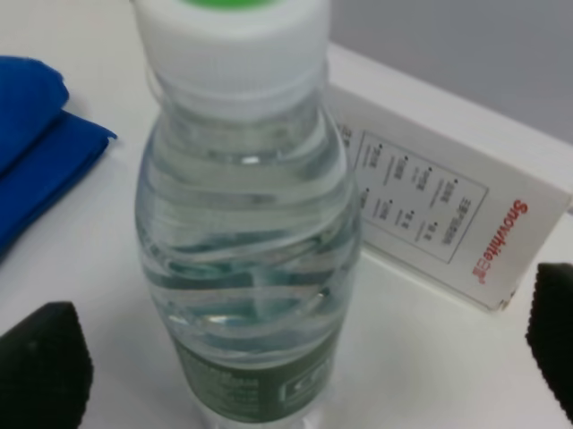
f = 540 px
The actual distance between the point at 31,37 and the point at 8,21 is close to 25 mm.
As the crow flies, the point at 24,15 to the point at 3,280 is 205 mm.
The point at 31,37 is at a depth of 343 mm.
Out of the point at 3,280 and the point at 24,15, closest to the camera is the point at 3,280.
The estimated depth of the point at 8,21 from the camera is 352 mm.
